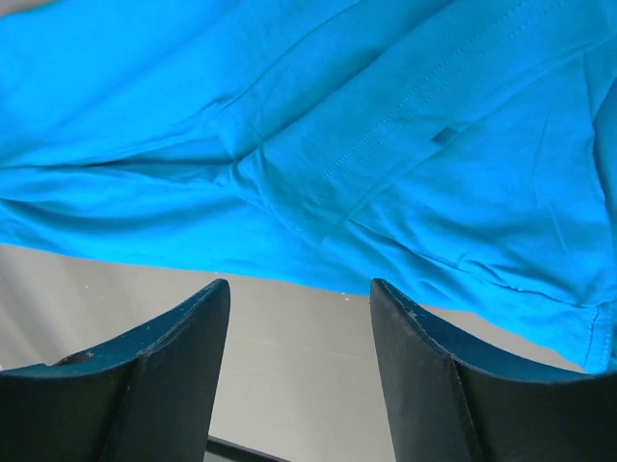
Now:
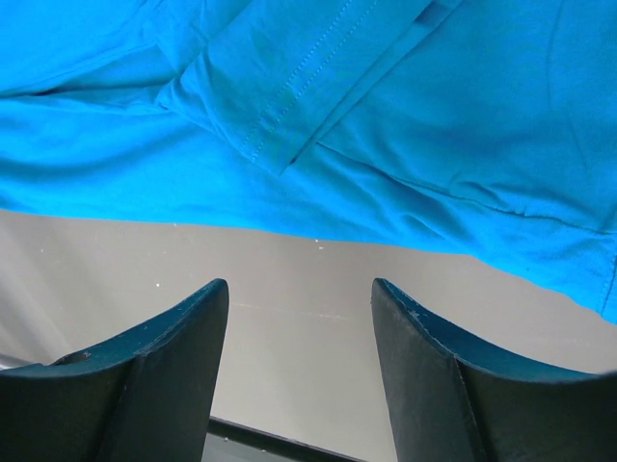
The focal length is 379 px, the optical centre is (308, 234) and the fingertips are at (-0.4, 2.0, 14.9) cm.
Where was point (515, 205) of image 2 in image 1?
[510, 282]
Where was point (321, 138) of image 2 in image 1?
[352, 216]
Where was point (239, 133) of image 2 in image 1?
[286, 212]
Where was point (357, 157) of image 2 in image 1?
[381, 232]
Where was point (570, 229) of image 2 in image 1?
[554, 302]
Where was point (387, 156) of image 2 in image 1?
[407, 234]
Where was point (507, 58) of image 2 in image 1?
[502, 169]
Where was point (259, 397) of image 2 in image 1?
[275, 425]
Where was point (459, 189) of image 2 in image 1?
[466, 265]
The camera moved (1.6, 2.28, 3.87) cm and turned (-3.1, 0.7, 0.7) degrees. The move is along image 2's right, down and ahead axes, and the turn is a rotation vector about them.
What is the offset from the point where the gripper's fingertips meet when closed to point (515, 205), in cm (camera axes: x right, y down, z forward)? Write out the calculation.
Match in image 1: (510, 282)
Lens distortion: small
Without the rotation = (510, 282) rotated by (3.1, -0.7, -0.7) degrees = (504, 259)
Parallax in y = 259 - 205 = 54 px
Pixels from centre = 259 - 234 = 25 px
Depth = (focal length * move down - pixels from centre * move ahead) / parallax = (379 * 2.28 - 25 * 3.87) / 54 = (864.12 - 96.75) / 54 = 767.37 / 54 = 14.2 cm
Right of the camera = (x - centre x) * depth / focal length = (515 - 308) * 14.2 / 379 = 7.8 cm
Down from the camera = (y - centre y) * depth / focal length = (205 - 234) * 14.2 / 379 = -1.1 cm
Offset = (right, down, depth) - fingertips = (7.8, -1.1, 14.2) - (-0.4, 2.0, 14.9) = (8.2, -3.1, -0.7) cm
Between the fingers? no
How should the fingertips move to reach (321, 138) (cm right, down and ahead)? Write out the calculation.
Match in image 1: (352, 216)
Lens distortion: small
Without the rotation = (352, 216) rotated by (3.1, -0.7, -0.7) degrees = (347, 195)
Parallax in y = 195 - 138 = 57 px
Pixels from centre = 195 - 234 = -39 px
Depth = (focal length * move down - pixels from centre * move ahead) / parallax = (379 * 2.28 - (-39) * 3.87) / 57 = (864.12 - (-150.93)) / 57 = 1015.05 / 57 = 17.8 cm
Right of the camera = (x - centre x) * depth / focal length = (321 - 308) * 17.8 / 379 = 0.6 cm
Down from the camera = (y - centre y) * depth / focal length = (138 - 234) * 17.8 / 379 = -4.5 cm
Offset = (right, down, depth) - fingertips = (0.6, -4.5, 17.8) - (-0.4, 2.0, 14.9) = (1.0, -6.5, 2.9) cm
Between the fingers? no
